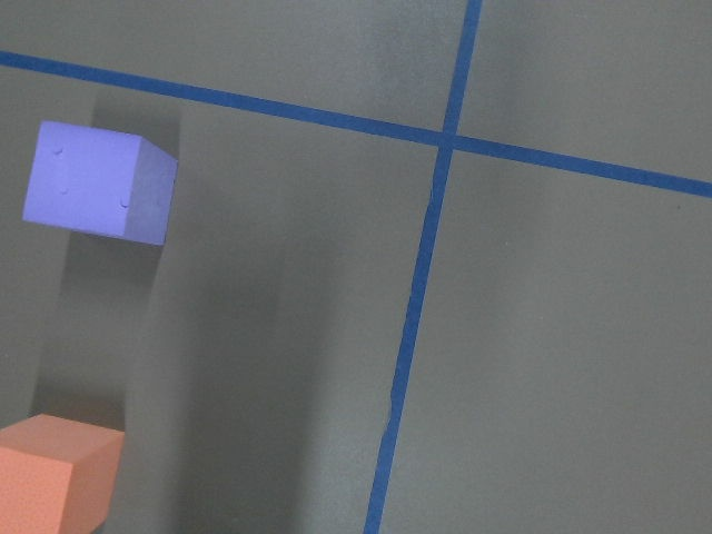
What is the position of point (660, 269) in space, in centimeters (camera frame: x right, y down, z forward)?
(20.8, 0.3, 35.0)

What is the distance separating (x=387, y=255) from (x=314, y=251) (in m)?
0.051

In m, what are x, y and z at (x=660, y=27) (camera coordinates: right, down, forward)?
(0.212, -0.166, 0.357)

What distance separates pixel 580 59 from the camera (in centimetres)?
35.7

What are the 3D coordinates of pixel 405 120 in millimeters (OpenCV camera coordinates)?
(34, -101, 358)

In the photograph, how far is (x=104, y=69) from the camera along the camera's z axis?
363 millimetres

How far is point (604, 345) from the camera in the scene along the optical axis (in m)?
0.349

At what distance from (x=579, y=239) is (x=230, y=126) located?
9.99 inches

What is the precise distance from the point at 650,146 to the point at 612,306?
11.4cm

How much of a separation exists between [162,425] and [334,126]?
23.8cm

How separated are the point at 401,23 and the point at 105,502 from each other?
0.383 meters

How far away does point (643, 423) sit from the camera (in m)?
0.346

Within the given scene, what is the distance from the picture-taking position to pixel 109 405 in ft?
1.158

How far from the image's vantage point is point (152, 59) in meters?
0.363

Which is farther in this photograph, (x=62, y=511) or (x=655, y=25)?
(x=655, y=25)

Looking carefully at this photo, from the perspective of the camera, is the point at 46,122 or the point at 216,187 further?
the point at 216,187

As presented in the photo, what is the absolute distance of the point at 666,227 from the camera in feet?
1.152

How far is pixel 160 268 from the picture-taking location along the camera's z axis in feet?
1.169

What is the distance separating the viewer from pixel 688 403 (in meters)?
0.346

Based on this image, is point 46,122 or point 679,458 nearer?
point 46,122

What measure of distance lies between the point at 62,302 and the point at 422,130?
27.7 centimetres
